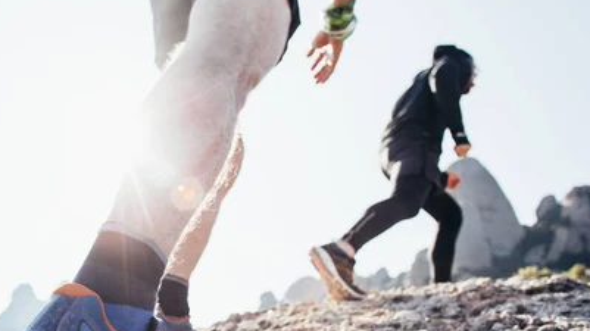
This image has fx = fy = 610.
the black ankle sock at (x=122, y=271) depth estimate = 741 millimeters
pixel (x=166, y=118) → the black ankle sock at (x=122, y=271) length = 203 millimeters
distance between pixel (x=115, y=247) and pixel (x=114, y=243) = 6 millimeters
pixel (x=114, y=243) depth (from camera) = 742 millimeters
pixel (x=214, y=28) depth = 838 millimeters
